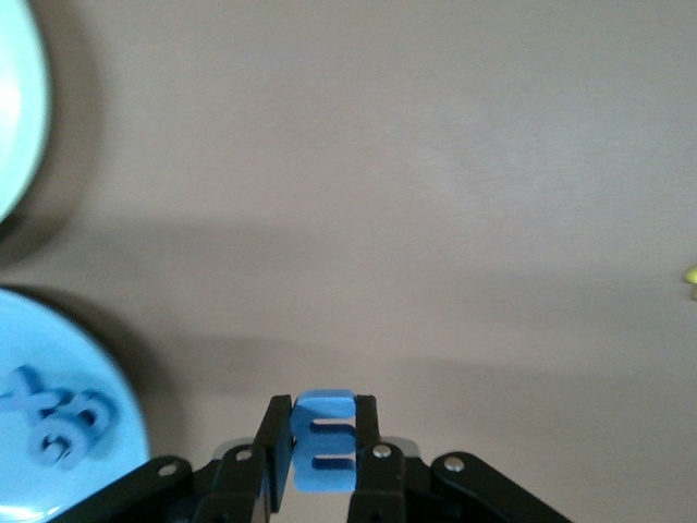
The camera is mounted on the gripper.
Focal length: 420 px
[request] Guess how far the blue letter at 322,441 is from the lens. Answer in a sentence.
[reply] From where the picture was taken, the blue letter at 322,441 is about 140 millimeters away.
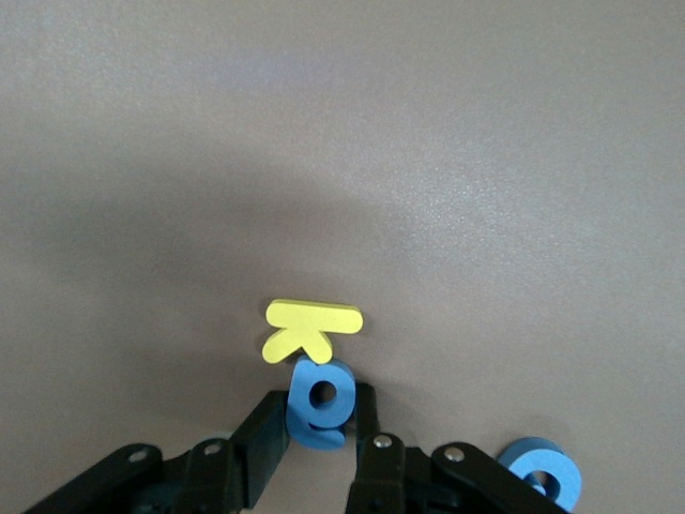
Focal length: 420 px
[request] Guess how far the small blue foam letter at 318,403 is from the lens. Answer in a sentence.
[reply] From where the picture was taken, the small blue foam letter at 318,403 is about 152 millimeters away.
